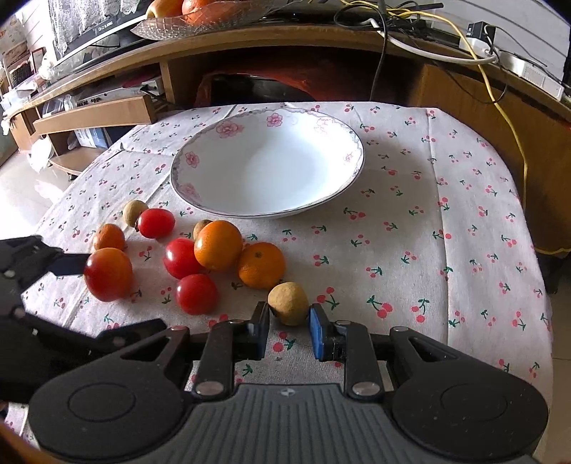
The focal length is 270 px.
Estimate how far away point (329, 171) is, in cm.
24.4
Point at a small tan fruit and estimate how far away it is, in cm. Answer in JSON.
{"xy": [288, 302], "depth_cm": 13.9}
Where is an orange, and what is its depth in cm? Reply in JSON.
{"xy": [261, 265], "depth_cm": 17.2}
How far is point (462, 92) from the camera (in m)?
0.25
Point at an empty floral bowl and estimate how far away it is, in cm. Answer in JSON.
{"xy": [267, 167], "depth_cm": 26.1}
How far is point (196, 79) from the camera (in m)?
0.40
